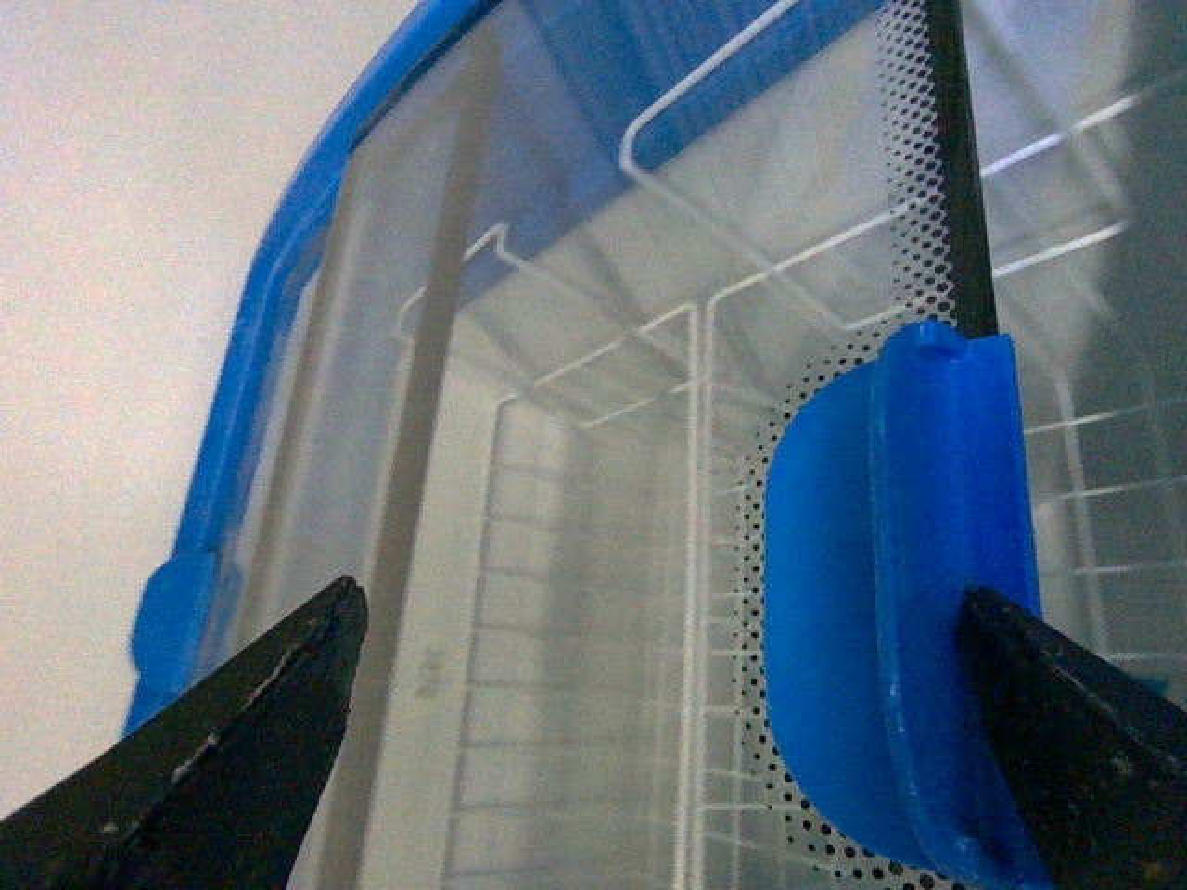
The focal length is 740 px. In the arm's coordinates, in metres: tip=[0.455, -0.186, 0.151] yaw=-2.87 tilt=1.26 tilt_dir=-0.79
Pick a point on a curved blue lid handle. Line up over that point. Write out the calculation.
Curved blue lid handle: pixel (872, 614)
Where the gripper would land: (792, 638)
Offset right in the picture ≈ 0.016 m
Offset up in the picture ≈ 0.001 m
Picture right, in the arm's axes = (cos(yaw), sin(yaw)) = (cos(-2.87), sin(-2.87)) = (-0.963, -0.268)
Picture up, in the arm's axes = (-sin(yaw), cos(yaw)) = (0.268, -0.963)
Move = offset right × picture right + offset up × picture up = 0.016 × (-0.963, -0.268) + 0.001 × (0.268, -0.963) = (-0.015, -0.005) m
Goal = tip + move = (0.455, -0.186) + (-0.015, -0.005) = (0.440, -0.191) m
Distance to move = √((-0.015)² + (-0.005)²) = 0.016 m
Lined up already (within 0.02 m)? 0.016 < 0.02, so yes
